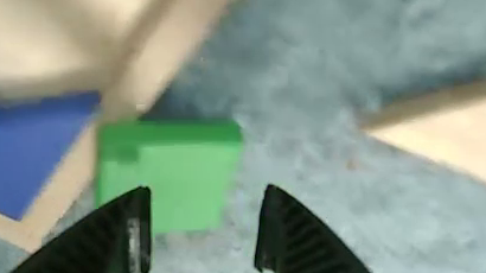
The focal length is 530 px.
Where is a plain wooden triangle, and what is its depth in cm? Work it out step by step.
Position in the image: (454, 135)
Opposite edges: (438, 163), (472, 79)
Size in the image = √((472 - 438)² + (163 - 79)²) = 91 px
Actual size ≈ 2.2 cm
Distance = focal length · actual size / size in the image = 530 · 2.2 / 91 = 12.8 cm
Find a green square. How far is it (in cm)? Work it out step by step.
Position in the image: (167, 170)
Opposite edges: (95, 178), (232, 176)
Size in the image = √((232 - 95)² + (178 - 176)²) = 137 px
Actual size ≈ 3.4 cm
Distance = focal length · actual size / size in the image = 530 · 3.4 / 137 = 13.2 cm
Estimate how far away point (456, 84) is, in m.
0.130
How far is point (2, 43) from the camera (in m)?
0.130
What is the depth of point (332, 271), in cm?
9.6
